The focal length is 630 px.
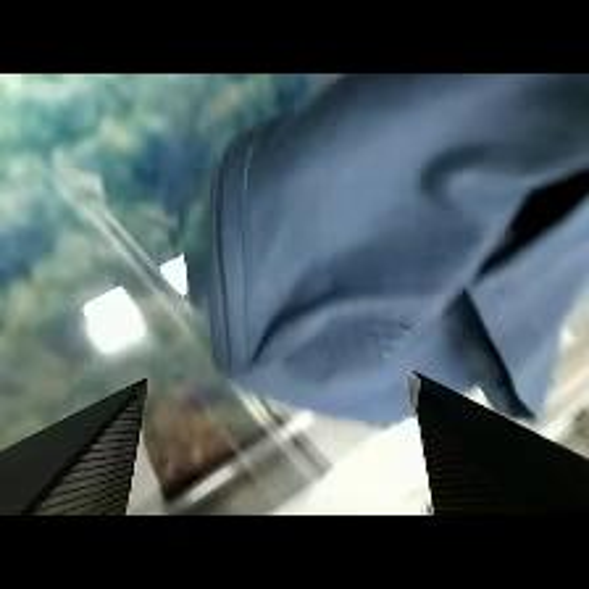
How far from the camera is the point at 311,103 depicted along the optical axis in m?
0.234

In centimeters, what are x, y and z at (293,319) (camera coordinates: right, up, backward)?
(0.8, -0.6, -26.5)

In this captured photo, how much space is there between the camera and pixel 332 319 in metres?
0.272

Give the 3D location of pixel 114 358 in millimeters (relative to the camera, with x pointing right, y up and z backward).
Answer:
(-60, -20, -236)

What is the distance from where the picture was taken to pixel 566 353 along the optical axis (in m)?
0.405

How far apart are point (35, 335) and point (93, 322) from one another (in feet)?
0.066

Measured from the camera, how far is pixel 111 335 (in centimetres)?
23.1

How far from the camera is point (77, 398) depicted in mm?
235

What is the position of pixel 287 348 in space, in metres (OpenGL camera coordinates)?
(0.006, -0.019, -0.269)

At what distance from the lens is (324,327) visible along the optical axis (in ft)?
0.893

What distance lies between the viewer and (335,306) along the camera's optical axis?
0.887 feet

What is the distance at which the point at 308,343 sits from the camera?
0.273 metres

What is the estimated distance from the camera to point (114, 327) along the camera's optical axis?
0.230 m
